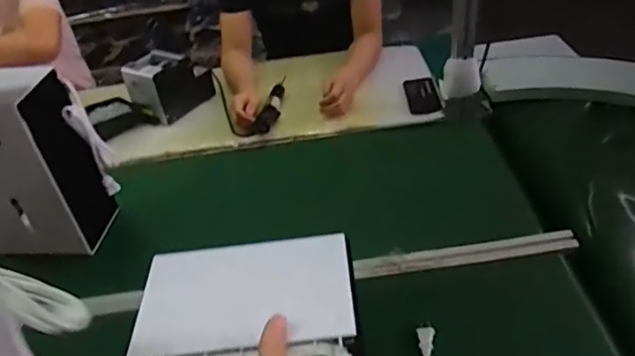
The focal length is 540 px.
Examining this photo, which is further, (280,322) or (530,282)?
(530,282)

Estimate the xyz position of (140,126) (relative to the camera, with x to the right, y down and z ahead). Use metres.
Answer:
(-0.456, -0.133, 1.394)

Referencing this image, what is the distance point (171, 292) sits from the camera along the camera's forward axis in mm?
517

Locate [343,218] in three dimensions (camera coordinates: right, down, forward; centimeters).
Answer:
(5.3, 8.2, 110.6)

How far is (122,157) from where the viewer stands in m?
1.274

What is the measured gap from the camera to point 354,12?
1.556 meters

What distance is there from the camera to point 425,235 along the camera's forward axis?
1049 mm

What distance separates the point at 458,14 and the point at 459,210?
43.2 centimetres

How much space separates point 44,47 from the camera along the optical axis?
1477 millimetres

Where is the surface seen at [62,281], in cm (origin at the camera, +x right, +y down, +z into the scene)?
(-52.3, 21.2, 110.8)

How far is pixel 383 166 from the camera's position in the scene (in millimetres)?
1127

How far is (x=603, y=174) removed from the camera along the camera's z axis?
4.191 ft

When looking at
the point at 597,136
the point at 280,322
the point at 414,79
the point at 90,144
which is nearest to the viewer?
the point at 280,322

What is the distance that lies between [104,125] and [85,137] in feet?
1.170

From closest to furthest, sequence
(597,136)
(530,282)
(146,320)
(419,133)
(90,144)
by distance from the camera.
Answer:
(146,320) < (530,282) < (90,144) < (419,133) < (597,136)

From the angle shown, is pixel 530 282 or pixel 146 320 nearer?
pixel 146 320

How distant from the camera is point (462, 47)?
1.186 m

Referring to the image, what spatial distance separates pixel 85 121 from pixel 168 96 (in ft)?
1.356

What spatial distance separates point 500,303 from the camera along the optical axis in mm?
932

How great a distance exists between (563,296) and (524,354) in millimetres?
114

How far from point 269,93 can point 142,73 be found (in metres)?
0.324

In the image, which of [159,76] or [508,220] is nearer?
[508,220]

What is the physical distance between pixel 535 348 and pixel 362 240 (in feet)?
1.208
